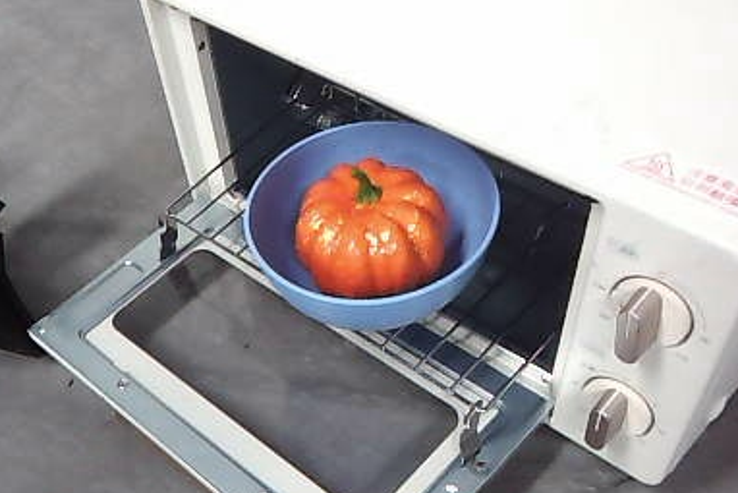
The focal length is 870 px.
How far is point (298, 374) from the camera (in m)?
0.57
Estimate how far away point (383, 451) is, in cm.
53.1
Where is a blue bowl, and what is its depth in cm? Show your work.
Position in the image: (449, 165)
Endpoints: (269, 276), (487, 167)
Apparent size = √((487 - 269)² + (276 - 167)²) = 244 px
Physical size ≈ 12.8 cm
Distance from the camera = focal length · physical size / apparent size = 870 · 12.8 / 244 = 45.6 cm
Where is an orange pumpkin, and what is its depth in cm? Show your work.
Position in the image: (371, 223)
Endpoints: (296, 227), (445, 227)
Apparent size = 445 - 296 = 149 px
Physical size ≈ 7.8 cm
Distance from the camera = focal length · physical size / apparent size = 870 · 7.8 / 149 = 45.5 cm
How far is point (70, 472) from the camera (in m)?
0.55
